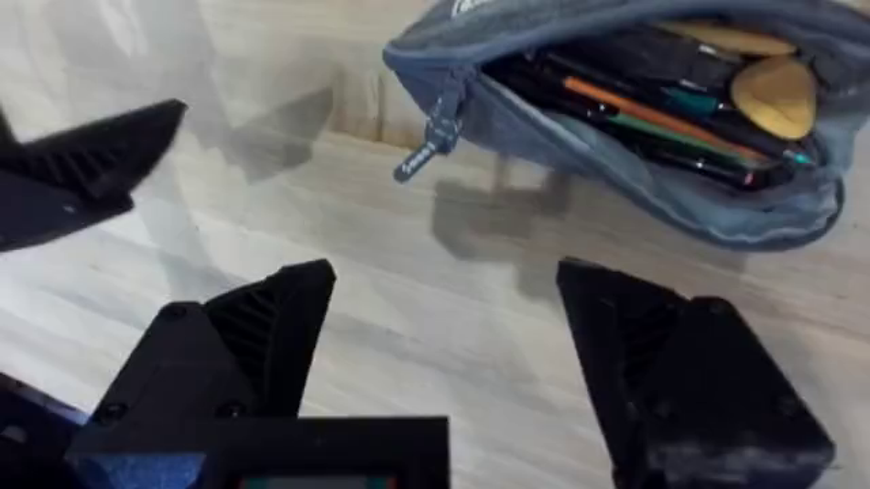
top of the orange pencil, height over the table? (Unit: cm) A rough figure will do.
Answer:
Its top is 4 cm up.
